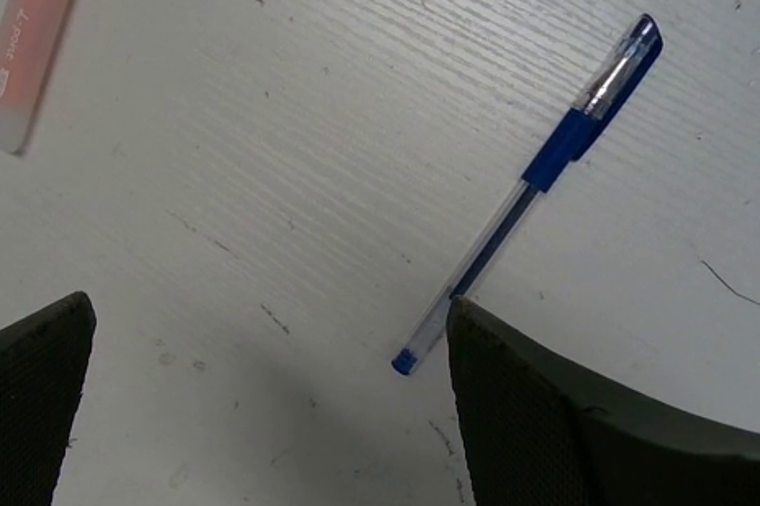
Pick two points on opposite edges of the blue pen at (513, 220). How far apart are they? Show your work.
Real size ≈ 14.9 cm
Endpoints: (402, 372), (656, 25)
Apparent size = √((656 − 402)² + (372 − 25)²) = 430 px
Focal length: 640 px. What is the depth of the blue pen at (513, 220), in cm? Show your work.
Distance = focal length × real size ÷ apparent size = 640 × 14.9 ÷ 430 = 22.2 cm
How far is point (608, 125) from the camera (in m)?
0.220
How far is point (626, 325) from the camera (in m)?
0.227
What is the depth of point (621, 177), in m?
0.221
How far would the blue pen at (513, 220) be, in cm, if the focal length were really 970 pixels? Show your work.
Distance = focal length × real size ÷ apparent size = 970 × 14.9 ÷ 430 = 33.6 cm
